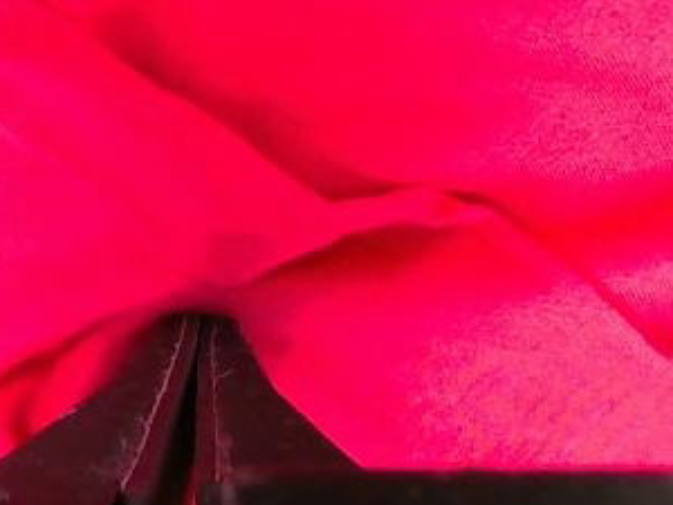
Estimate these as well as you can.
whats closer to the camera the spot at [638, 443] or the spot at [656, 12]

The spot at [656, 12]

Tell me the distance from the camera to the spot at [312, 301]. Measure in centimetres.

13.5 centimetres

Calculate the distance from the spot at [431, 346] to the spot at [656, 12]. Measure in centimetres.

5.7 centimetres

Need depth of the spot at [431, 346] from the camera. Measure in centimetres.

13.8 centimetres

